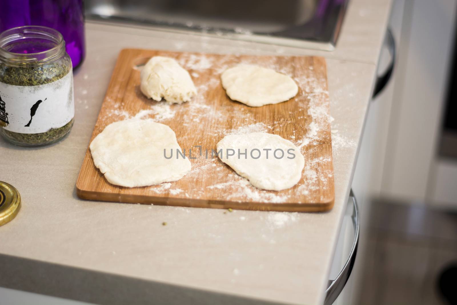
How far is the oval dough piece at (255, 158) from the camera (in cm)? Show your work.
Edge pixels: (220, 140), (300, 180)
Actual size ≈ 11.0 cm
Size in pixels = √((300 - 220)² + (180 - 140)²) = 89 px
Focal length ≈ 980 px
Depth = focal length · actual size / size in pixels = 980 · 11.0 / 89 = 121.1 cm
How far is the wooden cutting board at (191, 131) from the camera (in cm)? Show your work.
Edge pixels: (92, 133), (332, 144)
Actual size ≈ 31.2 cm
Size in pixels = √((332 - 92)² + (144 - 133)²) = 240 px
Depth = focal length · actual size / size in pixels = 980 · 31.2 / 240 = 127.4 cm
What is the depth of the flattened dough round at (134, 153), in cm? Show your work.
Edge pixels: (93, 162), (191, 162)
Actual size ≈ 12.1 cm
Size in pixels = 191 - 93 = 98 px
Depth = focal length · actual size / size in pixels = 980 · 12.1 / 98 = 121.0 cm
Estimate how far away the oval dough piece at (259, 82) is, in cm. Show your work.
Edge pixels: (220, 76), (294, 96)
Actual size ≈ 10.5 cm
Size in pixels = √((294 - 220)² + (96 - 76)²) = 77 px
Depth = focal length · actual size / size in pixels = 980 · 10.5 / 77 = 133.6 cm
